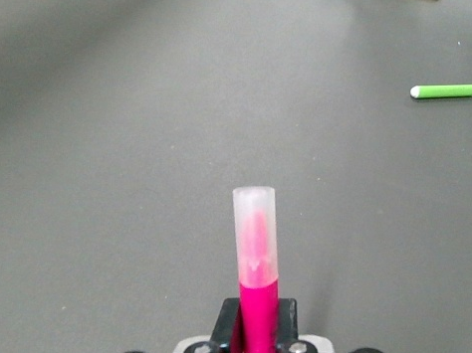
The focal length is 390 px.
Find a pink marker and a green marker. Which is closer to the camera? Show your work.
Pink marker: at (255, 204), depth ≈ 14.6 cm
Green marker: at (458, 89), depth ≈ 52.7 cm
Compare the depths: 14.6 < 52.7
Answer: pink marker
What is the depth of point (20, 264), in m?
0.306
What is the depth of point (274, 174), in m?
0.401
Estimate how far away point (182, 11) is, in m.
0.561
